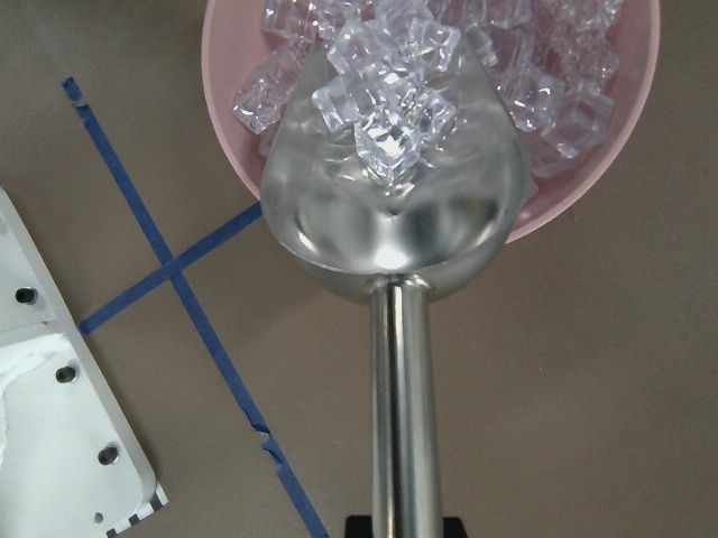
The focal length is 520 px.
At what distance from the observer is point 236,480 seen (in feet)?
1.096

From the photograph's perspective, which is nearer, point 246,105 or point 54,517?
point 246,105

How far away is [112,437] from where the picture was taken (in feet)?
1.103

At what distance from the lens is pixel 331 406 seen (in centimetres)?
32.5

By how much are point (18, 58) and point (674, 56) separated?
43.9 centimetres

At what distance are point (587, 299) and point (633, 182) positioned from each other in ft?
0.239

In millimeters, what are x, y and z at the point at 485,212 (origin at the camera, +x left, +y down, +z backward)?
(-32, -14, -132)

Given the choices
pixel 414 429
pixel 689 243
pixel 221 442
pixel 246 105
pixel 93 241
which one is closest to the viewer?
pixel 414 429

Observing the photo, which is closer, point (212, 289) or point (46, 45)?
point (212, 289)

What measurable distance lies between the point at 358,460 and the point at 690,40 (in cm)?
31.6

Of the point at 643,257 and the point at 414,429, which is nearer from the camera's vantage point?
the point at 414,429

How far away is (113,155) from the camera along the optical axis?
0.359 metres

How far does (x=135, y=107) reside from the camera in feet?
1.173

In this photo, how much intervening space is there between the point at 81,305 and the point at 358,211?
29.8 cm

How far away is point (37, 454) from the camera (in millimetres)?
344

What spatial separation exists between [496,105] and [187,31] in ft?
0.939

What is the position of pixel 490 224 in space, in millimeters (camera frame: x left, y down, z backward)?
(-33, -11, -132)

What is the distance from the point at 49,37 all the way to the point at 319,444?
344 mm

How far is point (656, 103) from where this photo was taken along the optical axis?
0.980 ft

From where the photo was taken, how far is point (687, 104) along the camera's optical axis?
29.6cm

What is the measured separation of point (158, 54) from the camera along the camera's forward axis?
356mm

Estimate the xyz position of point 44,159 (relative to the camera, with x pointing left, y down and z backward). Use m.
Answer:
(0.225, -0.077, -0.369)

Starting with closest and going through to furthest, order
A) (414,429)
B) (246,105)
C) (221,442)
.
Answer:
(414,429) < (246,105) < (221,442)
